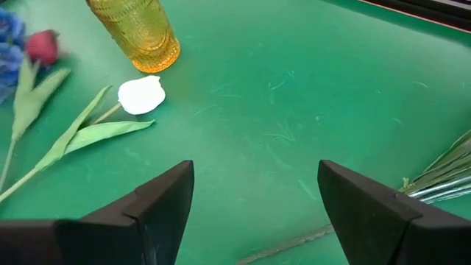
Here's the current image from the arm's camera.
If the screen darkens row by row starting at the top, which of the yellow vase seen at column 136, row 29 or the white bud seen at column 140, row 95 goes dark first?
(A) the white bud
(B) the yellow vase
(B) the yellow vase
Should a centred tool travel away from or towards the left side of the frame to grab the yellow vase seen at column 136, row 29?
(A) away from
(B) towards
(B) towards
